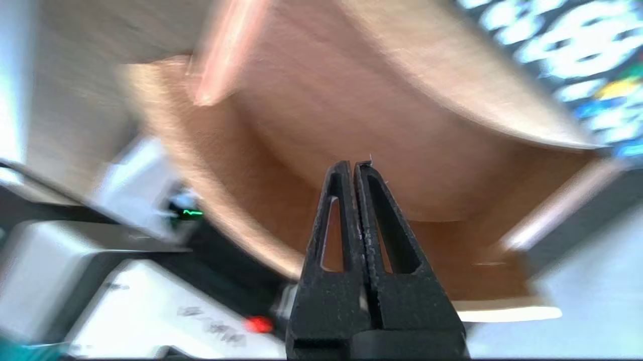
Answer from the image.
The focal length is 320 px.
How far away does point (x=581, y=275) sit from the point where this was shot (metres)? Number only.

0.497

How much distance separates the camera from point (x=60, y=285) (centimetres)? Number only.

29.8

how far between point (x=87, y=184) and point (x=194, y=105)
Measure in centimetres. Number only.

92.0

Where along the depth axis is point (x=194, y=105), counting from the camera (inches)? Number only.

10.4

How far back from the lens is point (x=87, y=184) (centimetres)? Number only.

96.7

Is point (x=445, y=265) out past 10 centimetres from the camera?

Yes.

